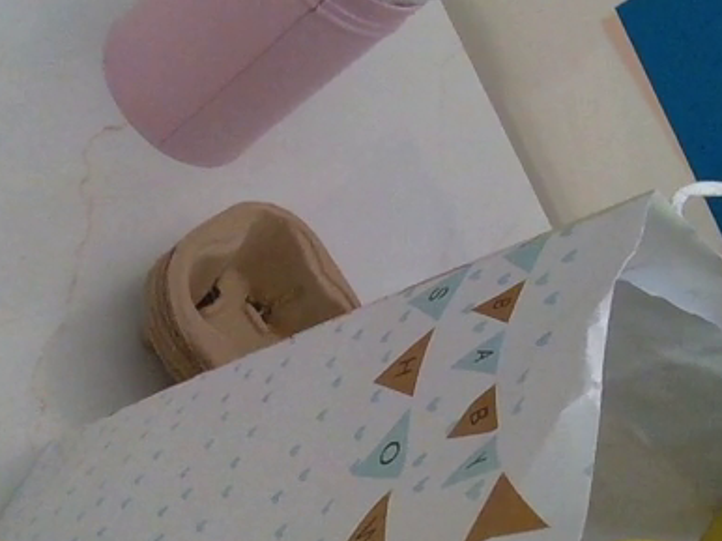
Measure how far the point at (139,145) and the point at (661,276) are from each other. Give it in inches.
~12.7 in.
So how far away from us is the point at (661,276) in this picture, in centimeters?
~15.4 cm.
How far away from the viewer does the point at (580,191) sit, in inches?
~30.2 in.
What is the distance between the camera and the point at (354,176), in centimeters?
~54.2 cm.
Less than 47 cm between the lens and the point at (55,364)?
Yep.
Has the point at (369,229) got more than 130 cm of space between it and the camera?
Nope.
